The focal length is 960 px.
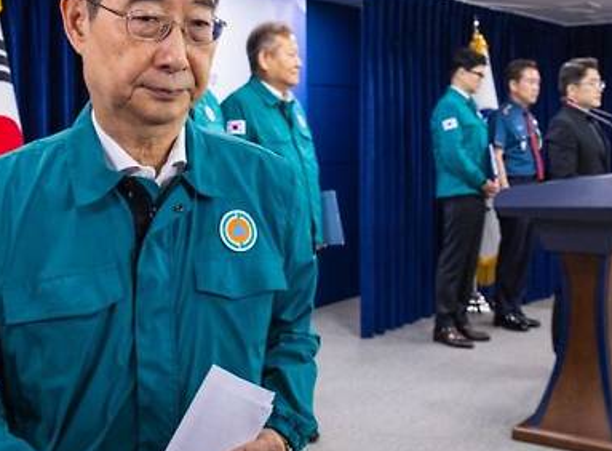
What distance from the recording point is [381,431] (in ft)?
12.3

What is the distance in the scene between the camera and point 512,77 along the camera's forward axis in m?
5.49

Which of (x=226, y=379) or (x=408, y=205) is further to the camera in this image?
(x=408, y=205)

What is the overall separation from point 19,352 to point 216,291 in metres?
0.22

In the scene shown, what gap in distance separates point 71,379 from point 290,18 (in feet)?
16.4

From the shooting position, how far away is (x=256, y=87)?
11.3 ft

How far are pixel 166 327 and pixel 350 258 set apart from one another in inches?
238

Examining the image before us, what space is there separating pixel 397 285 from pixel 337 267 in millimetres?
1052

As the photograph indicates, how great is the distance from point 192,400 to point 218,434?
47 millimetres

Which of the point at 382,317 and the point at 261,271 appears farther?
the point at 382,317

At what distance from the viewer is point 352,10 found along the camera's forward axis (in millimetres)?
6907

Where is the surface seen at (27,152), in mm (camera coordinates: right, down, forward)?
(-313, -82, 1078)

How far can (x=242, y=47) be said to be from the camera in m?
5.29

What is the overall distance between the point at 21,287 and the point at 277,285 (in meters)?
0.28

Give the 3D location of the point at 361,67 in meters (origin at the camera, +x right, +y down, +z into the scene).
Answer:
(0.32, -0.91, 5.60)

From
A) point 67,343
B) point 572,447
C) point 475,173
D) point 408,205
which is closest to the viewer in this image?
point 67,343

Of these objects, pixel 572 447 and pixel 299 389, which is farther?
pixel 572 447

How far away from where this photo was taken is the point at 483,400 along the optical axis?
13.6ft

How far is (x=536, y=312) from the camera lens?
6549 millimetres

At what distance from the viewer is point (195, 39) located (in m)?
1.06

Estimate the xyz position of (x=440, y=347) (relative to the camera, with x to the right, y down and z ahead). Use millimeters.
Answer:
(723, 660, 5198)

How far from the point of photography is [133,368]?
101 cm

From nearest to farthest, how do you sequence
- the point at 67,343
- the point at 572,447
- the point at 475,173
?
the point at 67,343 → the point at 572,447 → the point at 475,173
